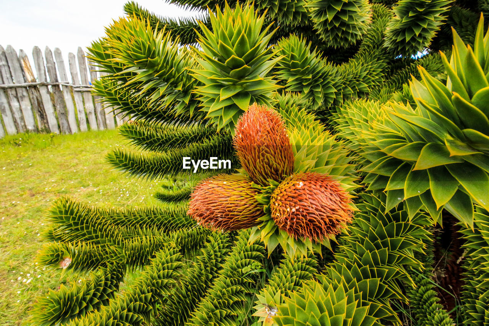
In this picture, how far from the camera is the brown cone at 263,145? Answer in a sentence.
The camera sees the brown cone at 263,145 at a depth of 401mm.
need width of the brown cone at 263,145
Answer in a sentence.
Measured across, the brown cone at 263,145 comes to 76mm.
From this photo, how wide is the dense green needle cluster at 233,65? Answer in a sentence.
The true width of the dense green needle cluster at 233,65 is 120mm.
